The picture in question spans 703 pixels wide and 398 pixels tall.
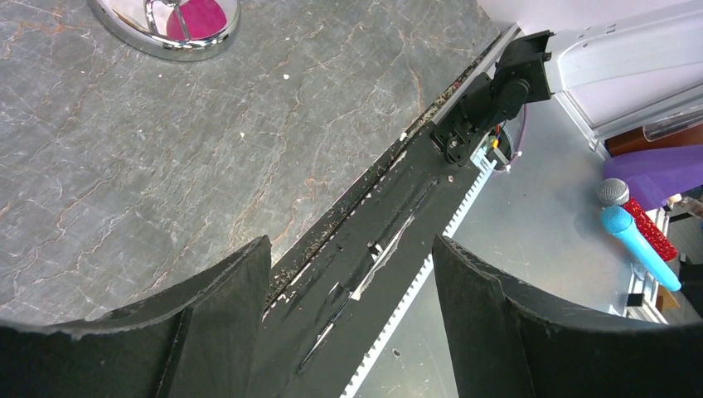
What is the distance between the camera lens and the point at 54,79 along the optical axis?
1.030 ft

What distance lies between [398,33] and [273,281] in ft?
1.357

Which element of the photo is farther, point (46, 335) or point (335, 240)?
point (335, 240)

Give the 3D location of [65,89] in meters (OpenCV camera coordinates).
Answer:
(-0.260, -0.099, 0.316)

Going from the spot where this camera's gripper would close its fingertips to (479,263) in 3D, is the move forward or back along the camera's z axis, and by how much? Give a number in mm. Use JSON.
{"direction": "back", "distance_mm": 36}

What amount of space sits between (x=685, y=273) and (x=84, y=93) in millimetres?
3468

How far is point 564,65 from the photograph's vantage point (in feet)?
1.391

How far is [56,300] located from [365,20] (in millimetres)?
486

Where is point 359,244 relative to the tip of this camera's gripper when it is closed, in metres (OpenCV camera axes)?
(0.004, 0.032, 0.270)

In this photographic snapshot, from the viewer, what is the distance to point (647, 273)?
28.25 inches

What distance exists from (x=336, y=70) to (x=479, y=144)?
0.836 feet

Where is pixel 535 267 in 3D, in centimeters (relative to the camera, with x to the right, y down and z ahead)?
(27.7, 10.4, 55.7)

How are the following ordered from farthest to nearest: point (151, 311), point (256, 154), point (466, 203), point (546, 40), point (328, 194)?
point (466, 203) → point (546, 40) → point (328, 194) → point (256, 154) → point (151, 311)

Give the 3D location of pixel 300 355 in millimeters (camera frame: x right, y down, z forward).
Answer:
(-56, 153, 353)

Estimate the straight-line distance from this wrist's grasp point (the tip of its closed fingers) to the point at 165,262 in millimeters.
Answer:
243

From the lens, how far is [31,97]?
0.303 metres

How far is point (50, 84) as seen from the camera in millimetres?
311

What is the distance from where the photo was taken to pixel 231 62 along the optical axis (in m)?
0.401

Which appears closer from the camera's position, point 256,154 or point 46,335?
point 46,335

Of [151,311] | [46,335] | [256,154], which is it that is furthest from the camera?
[256,154]

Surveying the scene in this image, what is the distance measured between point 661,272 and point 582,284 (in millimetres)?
225

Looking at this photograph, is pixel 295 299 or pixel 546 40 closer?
pixel 295 299

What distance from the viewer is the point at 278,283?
1.195 feet

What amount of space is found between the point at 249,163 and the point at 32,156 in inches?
6.93

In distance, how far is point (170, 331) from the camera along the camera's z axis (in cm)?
6.8

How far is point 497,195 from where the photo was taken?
561 millimetres

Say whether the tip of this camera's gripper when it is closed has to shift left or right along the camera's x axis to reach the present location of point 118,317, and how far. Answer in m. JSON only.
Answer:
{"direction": "left", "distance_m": 0.046}
